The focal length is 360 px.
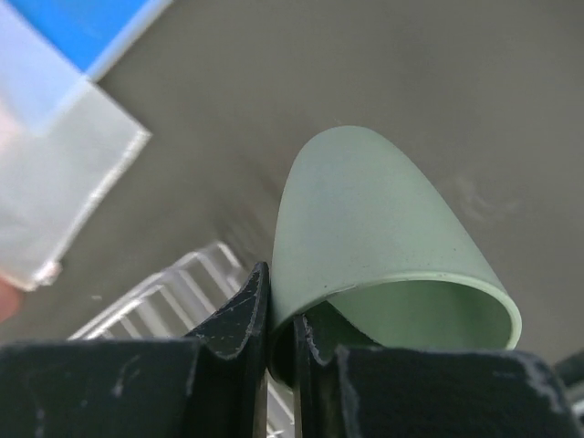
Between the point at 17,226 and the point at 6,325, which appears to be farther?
the point at 6,325

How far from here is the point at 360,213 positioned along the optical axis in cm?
11.0

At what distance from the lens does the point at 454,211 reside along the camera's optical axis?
0.30 meters

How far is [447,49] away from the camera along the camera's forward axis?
0.914 ft

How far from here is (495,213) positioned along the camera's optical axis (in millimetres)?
291

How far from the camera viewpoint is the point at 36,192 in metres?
0.35

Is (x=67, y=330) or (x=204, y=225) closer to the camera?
(x=204, y=225)

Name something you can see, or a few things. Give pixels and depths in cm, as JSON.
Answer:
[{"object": "pale green cup", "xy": [383, 237], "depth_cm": 10.2}]

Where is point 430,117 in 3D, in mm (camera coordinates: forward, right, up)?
(289, 112, 85)

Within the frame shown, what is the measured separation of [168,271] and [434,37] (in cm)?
31.5

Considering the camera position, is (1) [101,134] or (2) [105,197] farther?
(2) [105,197]

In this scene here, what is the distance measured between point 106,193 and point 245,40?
20.1 centimetres

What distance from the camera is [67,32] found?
1.050 ft

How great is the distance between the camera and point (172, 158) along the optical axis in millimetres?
337

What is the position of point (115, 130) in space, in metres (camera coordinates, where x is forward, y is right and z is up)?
(0.332, -0.165, 0.086)

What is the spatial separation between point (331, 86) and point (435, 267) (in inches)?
9.55

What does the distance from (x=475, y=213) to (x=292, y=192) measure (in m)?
0.22

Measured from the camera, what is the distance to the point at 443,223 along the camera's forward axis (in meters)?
0.11
